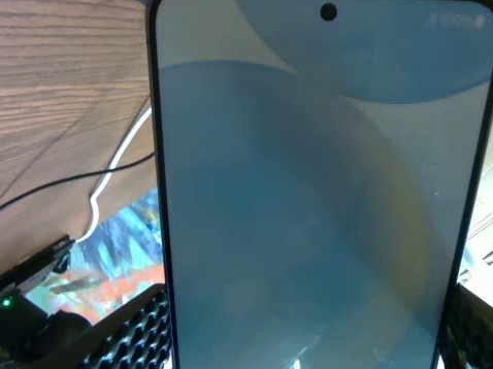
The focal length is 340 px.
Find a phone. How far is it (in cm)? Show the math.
Pixel: (325, 97)
Edge pixels: (158, 183), (477, 183)
Apparent size = 477 - 158 = 319 px
Actual size: about 7.3 cm
Distance from the camera = focal length * actual size / apparent size = 340 * 7.3 / 319 = 7.8 cm
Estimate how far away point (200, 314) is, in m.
0.089
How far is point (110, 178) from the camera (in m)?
0.588
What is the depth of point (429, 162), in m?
0.075
